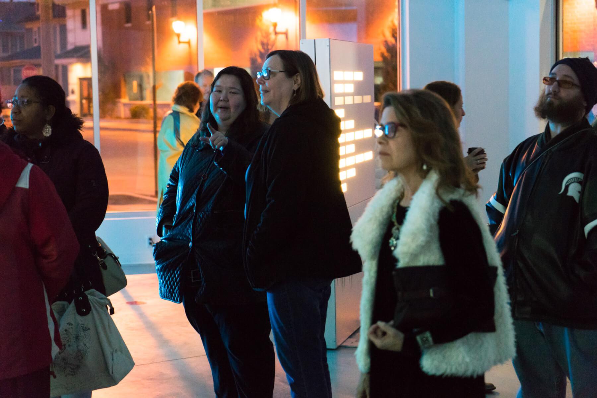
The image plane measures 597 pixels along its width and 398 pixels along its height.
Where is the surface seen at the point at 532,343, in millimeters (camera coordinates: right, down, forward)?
(986, 607, 2850)

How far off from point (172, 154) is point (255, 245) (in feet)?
14.6

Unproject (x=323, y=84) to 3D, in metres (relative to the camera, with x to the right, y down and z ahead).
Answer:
(0.17, -0.79, 4.69)

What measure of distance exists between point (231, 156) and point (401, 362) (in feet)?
4.88

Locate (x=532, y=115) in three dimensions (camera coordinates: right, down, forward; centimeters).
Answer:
(264, -94, 762)

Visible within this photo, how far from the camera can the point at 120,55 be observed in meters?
9.50

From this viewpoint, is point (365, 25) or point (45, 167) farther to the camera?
point (365, 25)

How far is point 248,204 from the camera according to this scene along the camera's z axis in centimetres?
293

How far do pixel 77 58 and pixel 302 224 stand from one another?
299 inches

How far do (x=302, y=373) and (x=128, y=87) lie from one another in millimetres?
7482

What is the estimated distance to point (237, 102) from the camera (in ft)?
11.0

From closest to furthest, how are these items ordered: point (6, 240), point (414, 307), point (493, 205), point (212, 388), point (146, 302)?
1. point (414, 307)
2. point (6, 240)
3. point (493, 205)
4. point (212, 388)
5. point (146, 302)

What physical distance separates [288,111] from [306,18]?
23.3 ft

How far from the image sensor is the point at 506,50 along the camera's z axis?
26.6ft

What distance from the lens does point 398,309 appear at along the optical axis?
189 centimetres

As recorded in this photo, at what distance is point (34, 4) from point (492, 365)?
30.0 ft

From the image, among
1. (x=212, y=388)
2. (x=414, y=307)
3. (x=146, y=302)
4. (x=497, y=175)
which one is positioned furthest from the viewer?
(x=497, y=175)

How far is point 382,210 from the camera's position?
207 cm

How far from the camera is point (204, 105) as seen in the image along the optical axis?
3.52 meters

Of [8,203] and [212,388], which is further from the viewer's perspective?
[212,388]

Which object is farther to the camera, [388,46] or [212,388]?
[388,46]

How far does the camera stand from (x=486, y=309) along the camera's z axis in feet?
6.09

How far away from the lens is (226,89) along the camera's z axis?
3.31 metres
